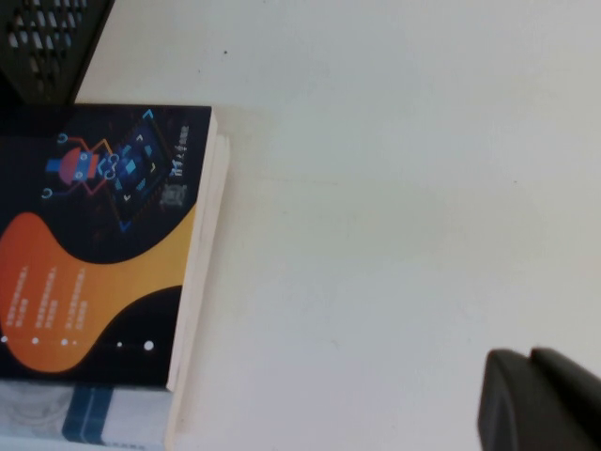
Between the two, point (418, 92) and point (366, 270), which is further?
point (418, 92)

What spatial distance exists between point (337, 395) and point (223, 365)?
6.6cm

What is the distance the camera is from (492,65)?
1.361 feet

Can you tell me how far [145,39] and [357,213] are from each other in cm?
22.7

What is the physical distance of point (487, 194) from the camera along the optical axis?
365 mm

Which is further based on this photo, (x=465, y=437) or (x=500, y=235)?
(x=500, y=235)

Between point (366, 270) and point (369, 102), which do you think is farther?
point (369, 102)

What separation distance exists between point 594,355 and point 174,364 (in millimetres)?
226

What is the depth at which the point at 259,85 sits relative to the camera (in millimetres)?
420

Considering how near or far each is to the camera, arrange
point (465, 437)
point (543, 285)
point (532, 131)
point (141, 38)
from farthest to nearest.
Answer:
point (141, 38), point (532, 131), point (543, 285), point (465, 437)

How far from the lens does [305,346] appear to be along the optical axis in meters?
0.327

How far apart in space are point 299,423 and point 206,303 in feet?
0.293

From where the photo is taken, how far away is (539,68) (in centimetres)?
41.1

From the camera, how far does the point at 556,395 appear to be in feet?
0.311

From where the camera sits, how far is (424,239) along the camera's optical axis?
0.353 meters

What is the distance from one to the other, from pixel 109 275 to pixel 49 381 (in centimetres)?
5.9

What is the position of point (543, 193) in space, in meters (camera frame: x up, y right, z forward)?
(0.028, 0.155, 0.363)

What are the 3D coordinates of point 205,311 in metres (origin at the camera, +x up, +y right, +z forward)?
(-0.044, -0.056, 0.341)

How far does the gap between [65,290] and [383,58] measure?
0.902ft

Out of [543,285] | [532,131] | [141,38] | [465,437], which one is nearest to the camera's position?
[465,437]

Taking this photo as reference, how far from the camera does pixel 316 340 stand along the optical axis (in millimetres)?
328

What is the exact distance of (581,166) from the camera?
1.217 ft

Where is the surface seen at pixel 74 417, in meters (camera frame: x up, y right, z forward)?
(-0.090, -0.112, 0.287)
